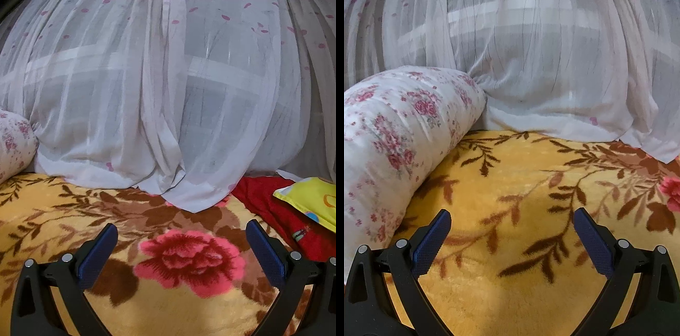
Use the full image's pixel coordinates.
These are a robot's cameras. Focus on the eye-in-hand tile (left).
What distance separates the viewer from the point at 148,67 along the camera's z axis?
1.247 ft

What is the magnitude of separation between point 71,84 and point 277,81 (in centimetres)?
68.6

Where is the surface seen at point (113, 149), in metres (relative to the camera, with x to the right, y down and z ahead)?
(-0.173, -0.058, 0.480)

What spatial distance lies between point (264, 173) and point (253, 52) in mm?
448

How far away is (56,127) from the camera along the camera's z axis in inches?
18.76

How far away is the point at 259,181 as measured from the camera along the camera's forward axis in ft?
1.516

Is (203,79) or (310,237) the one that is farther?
(203,79)

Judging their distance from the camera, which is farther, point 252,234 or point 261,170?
point 261,170

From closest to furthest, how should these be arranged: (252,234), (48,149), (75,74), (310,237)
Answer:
(252,234)
(310,237)
(75,74)
(48,149)

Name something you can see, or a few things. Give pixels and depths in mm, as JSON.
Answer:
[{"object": "red cloth", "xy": [310, 232], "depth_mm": 228}, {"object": "white sheer curtain", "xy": [175, 103], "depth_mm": 433}, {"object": "big pink flower", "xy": [190, 260], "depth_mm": 248}]

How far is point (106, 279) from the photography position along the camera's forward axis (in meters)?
0.189

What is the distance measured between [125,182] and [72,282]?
1.511 feet

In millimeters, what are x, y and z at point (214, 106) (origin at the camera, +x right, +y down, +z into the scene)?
(146, -200, 469)

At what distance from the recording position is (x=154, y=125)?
1.357 ft

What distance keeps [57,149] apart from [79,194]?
0.233m

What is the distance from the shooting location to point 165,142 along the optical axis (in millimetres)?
416

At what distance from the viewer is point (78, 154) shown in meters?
0.503

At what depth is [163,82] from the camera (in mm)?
404
